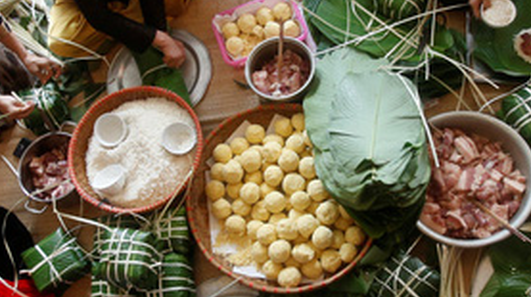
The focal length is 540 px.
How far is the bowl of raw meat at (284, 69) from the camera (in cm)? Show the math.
Endpoints: (244, 69), (315, 69)
Actual size ≈ 30.7 cm
Size in pixels = 315 - 244 = 71 px
Depth = focal length · actual size / size in pixels = 540 · 30.7 / 71 = 233.5 cm
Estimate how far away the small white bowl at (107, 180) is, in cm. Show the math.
Endpoints: (88, 178), (126, 178)
Actual size ≈ 15.6 cm
Size in pixels = 126 - 88 = 38 px
Depth = focal length · actual size / size in pixels = 540 · 15.6 / 38 = 221.7 cm
